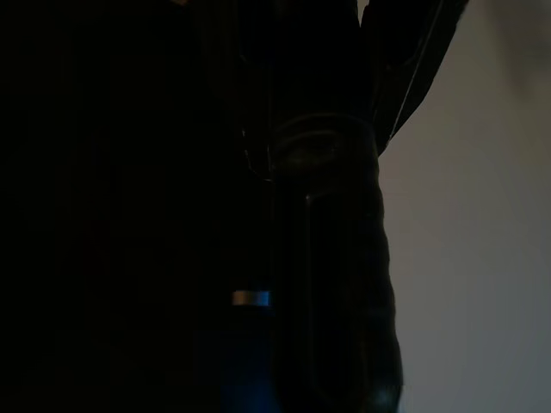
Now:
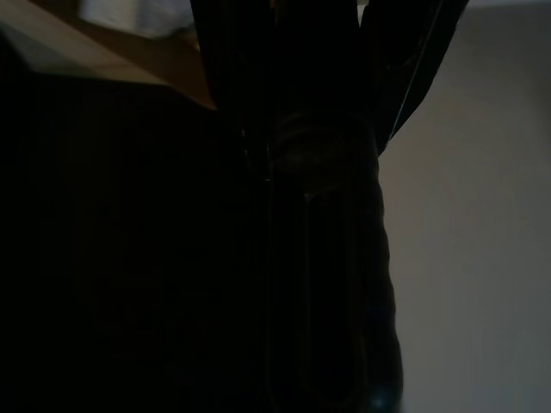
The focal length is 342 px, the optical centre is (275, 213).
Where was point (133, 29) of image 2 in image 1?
out of view
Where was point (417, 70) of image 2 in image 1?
on the gripper
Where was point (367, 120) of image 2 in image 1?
on the gripper
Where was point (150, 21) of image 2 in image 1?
out of view
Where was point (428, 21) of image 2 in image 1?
on the gripper
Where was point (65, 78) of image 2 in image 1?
out of view
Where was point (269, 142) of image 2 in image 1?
on the gripper
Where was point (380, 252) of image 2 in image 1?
on the gripper
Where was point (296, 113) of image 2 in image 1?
moved
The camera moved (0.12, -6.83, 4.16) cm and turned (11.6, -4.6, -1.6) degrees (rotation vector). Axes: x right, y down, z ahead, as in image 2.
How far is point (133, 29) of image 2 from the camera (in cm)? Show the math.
Match in image 1: out of view, so can't triangulate
Depth by eye: about 59.6 cm
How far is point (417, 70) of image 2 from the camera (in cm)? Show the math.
Match in image 1: it moves with the camera, so can't triangulate
Depth by eye: about 6.5 cm
